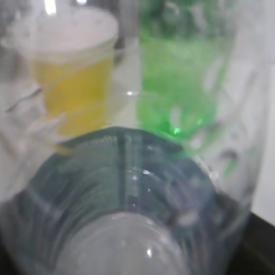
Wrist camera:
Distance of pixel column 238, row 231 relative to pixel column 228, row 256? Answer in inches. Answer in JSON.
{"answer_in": 0.4}
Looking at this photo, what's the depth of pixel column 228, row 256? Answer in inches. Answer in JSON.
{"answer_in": 2.6}
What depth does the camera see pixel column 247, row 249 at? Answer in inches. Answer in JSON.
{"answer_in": 2.6}
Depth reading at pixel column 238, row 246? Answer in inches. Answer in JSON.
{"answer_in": 2.6}
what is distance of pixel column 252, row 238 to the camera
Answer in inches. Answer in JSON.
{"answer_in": 2.8}
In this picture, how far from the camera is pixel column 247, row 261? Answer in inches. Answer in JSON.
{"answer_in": 2.4}
